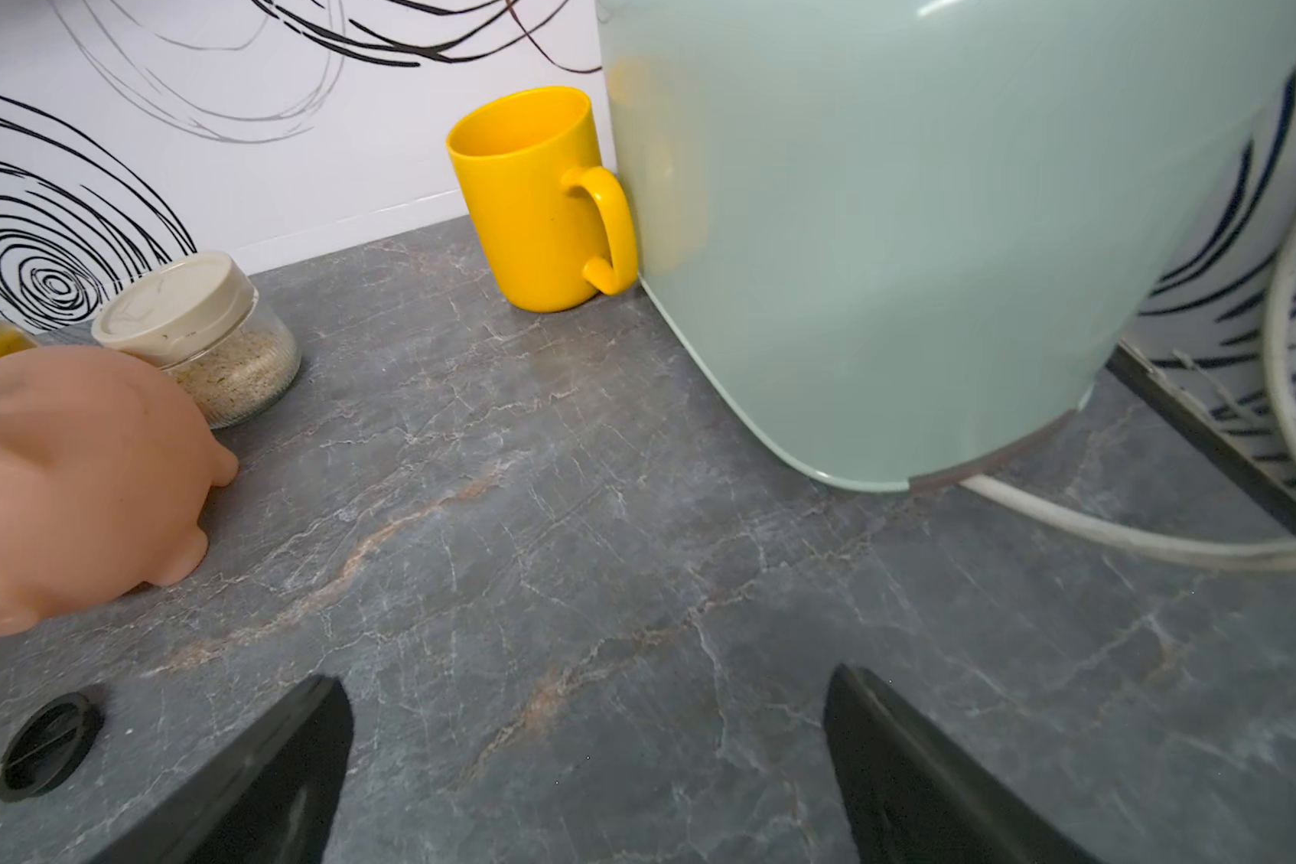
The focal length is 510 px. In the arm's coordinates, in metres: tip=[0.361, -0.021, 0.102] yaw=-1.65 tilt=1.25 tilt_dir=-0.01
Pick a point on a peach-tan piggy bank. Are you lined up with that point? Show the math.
Peach-tan piggy bank: at (37, 489)
Going straight down, the gripper lands at: (650, 799)
Error right in the picture ~ -0.219 m
Error up in the picture ~ 0.084 m
Picture right, in the arm's axes = (cos(yaw), sin(yaw)) = (cos(-1.65), sin(-1.65)) = (-0.079, -0.997)
Picture up, in the arm's axes = (-sin(yaw), cos(yaw)) = (0.997, -0.079)
Move = error right * picture right + error up * picture up = -0.219 * (-0.079, -0.997) + 0.084 * (0.997, -0.079) = (0.101, 0.212) m
Goal = tip + move = (0.361, -0.021) + (0.101, 0.212) = (0.462, 0.191) m
Length of the move = sqrt(0.101**2 + 0.212**2) = 0.235 m
Lined up (within 0.02 m)? 0.235 >= 0.02, so no
